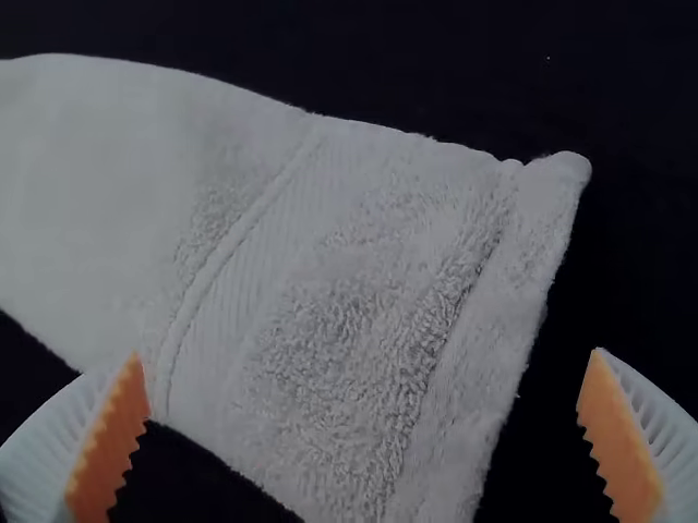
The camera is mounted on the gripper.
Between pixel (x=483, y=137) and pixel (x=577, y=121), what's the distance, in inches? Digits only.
1.2
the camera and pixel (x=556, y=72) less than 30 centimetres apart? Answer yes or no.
Yes
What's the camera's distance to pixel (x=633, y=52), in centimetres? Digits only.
16.2
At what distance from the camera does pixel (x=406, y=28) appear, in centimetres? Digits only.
19.6
